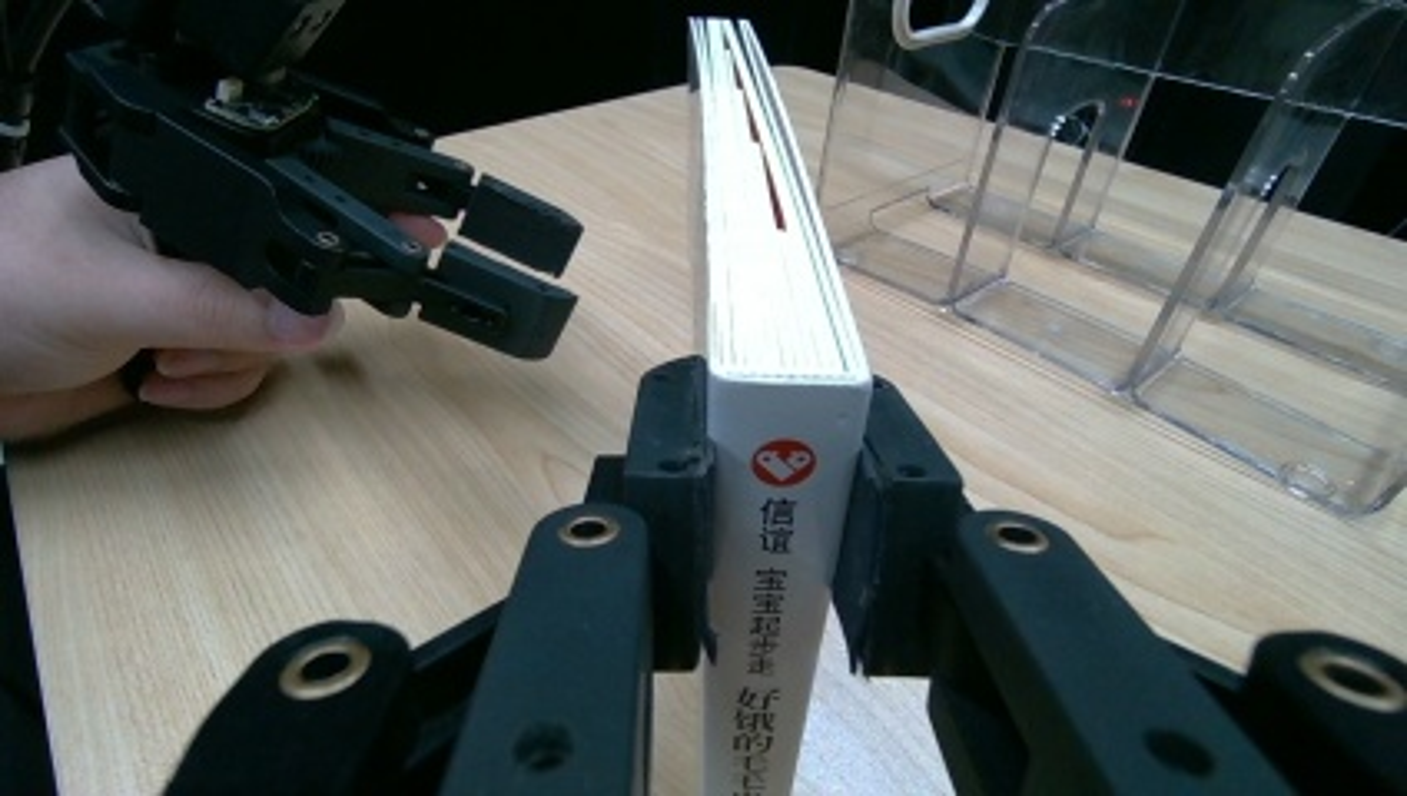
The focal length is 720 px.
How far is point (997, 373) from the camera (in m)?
0.29
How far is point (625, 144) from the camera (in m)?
0.49
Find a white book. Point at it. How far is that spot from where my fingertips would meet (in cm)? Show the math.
Where the fingertips would meet: pixel (759, 439), depth ≈ 11.2 cm
White book: pixel (778, 339), depth ≈ 7.9 cm
Forward = object depth - fingertip depth = 7.9 - 11.2 = -3.3 cm
Right of the fingertips ≈ -0.1 cm
Down from the fingertips ≈ -1.3 cm
Straight-line distance = √(forward² + right² + down²) = √((-3.3)² + (-0.1)² + (-1.3)²) = 3.5 cm
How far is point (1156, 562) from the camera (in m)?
0.22
